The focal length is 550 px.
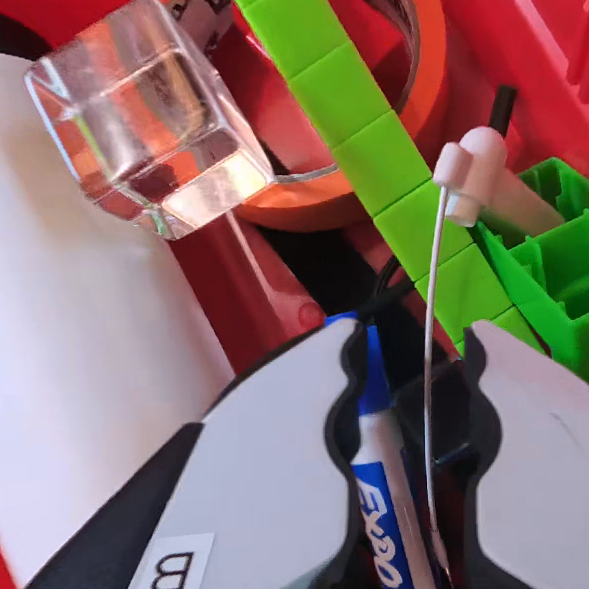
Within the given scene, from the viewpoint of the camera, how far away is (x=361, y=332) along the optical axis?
0.398 ft

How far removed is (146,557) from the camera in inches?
2.89

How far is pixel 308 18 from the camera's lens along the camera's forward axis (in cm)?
15.1

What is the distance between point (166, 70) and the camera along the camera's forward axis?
0.15 m

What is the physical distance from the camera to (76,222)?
0.551ft

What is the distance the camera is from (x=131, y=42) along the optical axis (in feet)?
0.50

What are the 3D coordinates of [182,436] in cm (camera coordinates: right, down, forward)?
(-1.7, 2.5, 9.5)

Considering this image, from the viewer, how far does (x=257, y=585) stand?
0.216 ft

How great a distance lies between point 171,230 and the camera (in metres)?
0.17

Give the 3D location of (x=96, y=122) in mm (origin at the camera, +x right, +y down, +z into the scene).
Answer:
(-43, -39, 152)

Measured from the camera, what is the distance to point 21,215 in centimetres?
16.4

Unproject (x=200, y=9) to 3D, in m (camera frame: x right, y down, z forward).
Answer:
(-0.025, -0.090, 0.206)
